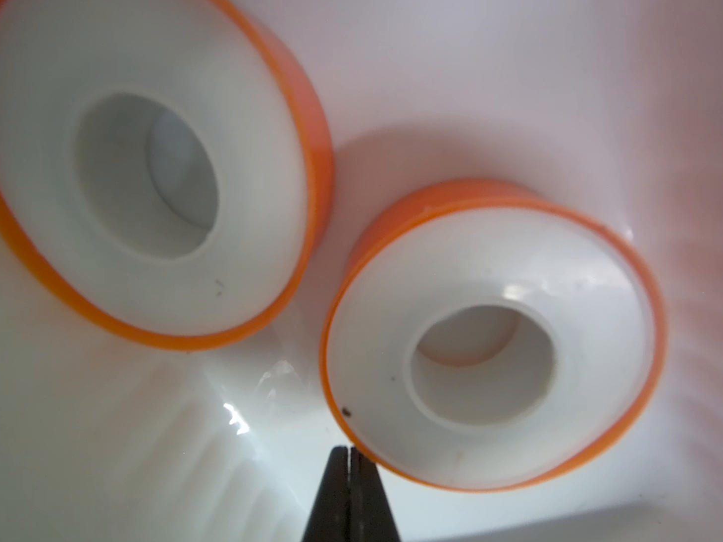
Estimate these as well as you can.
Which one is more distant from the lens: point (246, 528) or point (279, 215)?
Point (246, 528) sits farther back.
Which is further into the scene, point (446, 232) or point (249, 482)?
That would be point (249, 482).
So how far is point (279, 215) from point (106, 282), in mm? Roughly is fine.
They're about 46 mm apart.
